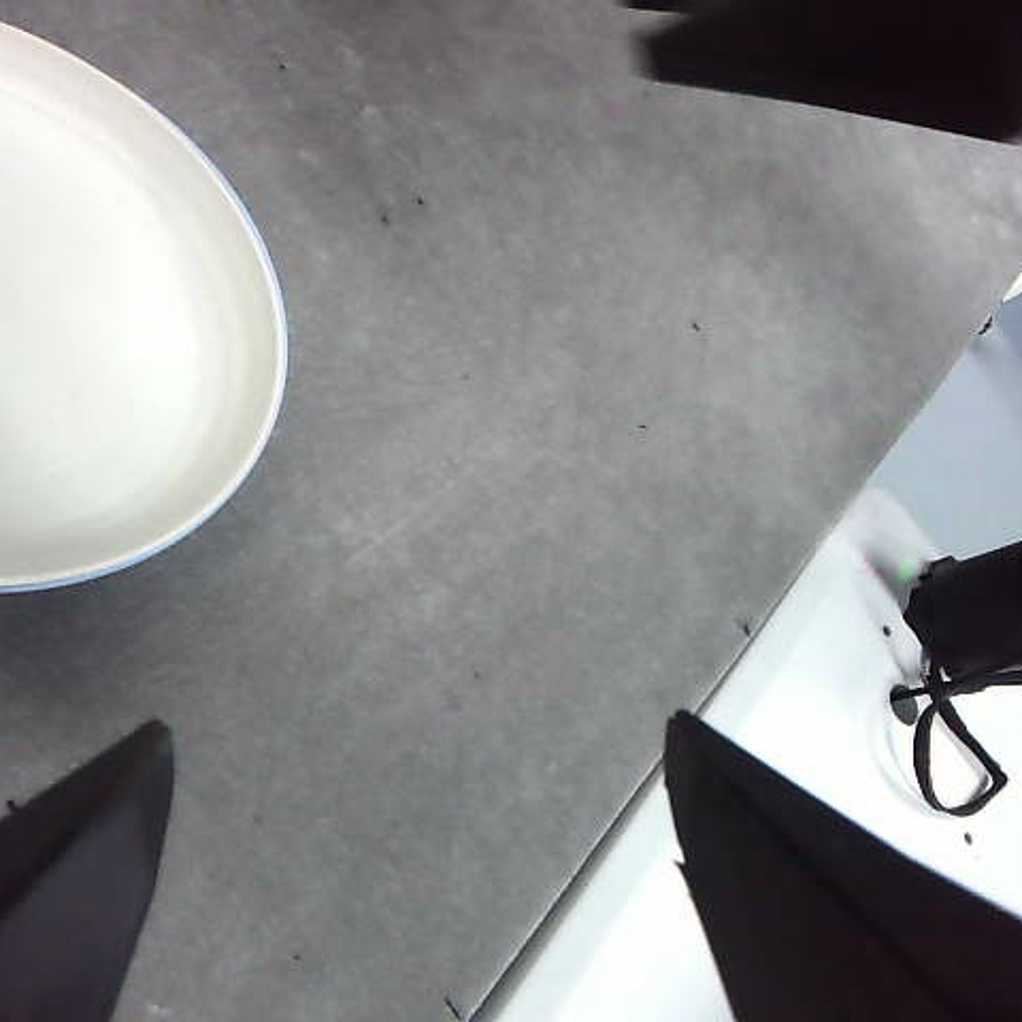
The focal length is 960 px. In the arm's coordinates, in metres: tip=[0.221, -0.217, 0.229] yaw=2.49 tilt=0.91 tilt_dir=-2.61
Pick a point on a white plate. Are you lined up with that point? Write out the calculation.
White plate: at (7, 309)
Going straight down, the gripper lands at: (131, 889)
Gap right in the image ≈ -0.067 m
Gap up in the image ≈ 0.172 m
Image right, in the arm's axes = (cos(yaw), sin(yaw)) = (cos(2.49), sin(2.49)) = (-0.795, 0.606)
Image up, in the arm's axes = (-sin(yaw), cos(yaw)) = (-0.606, -0.795)
Move = gap right · image right + gap up · image up = -0.067 · (-0.795, 0.606) + 0.172 · (-0.606, -0.795) = (-0.051, -0.177) m
New position = tip + move = (0.221, -0.217) + (-0.051, -0.177) = (0.170, -0.394) m
Distance to move = √((-0.051)² + (-0.177)²) = 0.184 m
Lined up (within 0.02 m)? 0.184 ≥ 0.02, so no
